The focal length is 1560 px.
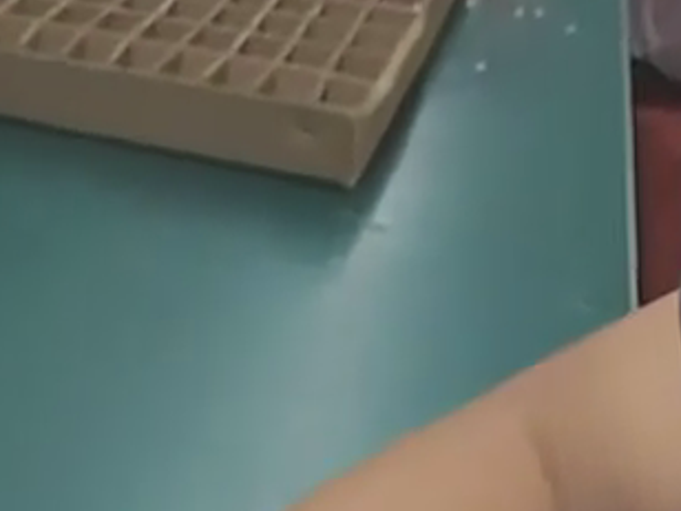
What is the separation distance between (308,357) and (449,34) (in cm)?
26.9

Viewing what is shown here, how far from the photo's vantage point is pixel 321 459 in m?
0.759

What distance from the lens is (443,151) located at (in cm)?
85.0

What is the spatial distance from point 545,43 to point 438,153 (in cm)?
16.7

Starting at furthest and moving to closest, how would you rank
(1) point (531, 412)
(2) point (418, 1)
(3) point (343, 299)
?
(2) point (418, 1) → (3) point (343, 299) → (1) point (531, 412)

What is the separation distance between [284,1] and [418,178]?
156 mm

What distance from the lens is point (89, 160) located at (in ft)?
2.650

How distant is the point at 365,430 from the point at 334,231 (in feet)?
0.321

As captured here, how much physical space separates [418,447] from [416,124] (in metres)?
0.437

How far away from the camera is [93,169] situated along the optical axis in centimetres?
80.0

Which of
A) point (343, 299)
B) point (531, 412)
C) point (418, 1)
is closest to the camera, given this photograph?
point (531, 412)

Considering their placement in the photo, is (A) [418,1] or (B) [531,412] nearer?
(B) [531,412]

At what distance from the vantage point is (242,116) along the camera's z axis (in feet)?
2.593

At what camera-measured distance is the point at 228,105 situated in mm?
788

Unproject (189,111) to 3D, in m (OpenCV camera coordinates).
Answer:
(-0.077, -0.074, 0.795)

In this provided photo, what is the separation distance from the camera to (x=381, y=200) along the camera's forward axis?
795 mm

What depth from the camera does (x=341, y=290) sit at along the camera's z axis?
758mm

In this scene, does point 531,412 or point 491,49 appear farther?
point 491,49

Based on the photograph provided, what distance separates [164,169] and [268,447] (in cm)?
16.0

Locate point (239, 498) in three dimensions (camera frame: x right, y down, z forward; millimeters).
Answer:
(-48, 116, 744)

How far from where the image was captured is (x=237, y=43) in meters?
0.845

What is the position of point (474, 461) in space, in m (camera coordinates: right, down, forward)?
(0.034, 0.054, 0.416)
